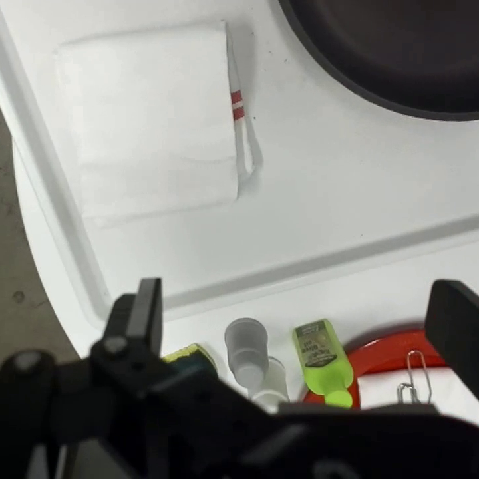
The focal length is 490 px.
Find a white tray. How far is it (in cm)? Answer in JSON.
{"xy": [382, 187], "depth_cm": 46.1}
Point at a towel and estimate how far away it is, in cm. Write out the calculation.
Location: (148, 82)
Endpoints: (139, 32), (172, 211)
Span in the image = √((172 - 139)² + (211 - 32)²) = 182 px
True span ≈ 15.6 cm
Distance = focal length · true span / span in the image = 490 · 15.6 / 182 = 42.0 cm
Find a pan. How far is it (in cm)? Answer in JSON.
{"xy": [458, 60], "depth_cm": 42.1}
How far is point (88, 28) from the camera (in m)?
0.430
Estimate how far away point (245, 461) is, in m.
0.077
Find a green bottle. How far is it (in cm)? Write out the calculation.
Location: (328, 373)
Endpoints: (303, 372), (348, 359)
Span in the image = √((348 - 303)² + (372 - 359)²) = 47 px
True span ≈ 4.1 cm
Distance = focal length · true span / span in the image = 490 · 4.1 / 47 = 42.7 cm
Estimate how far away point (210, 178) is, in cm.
44.6
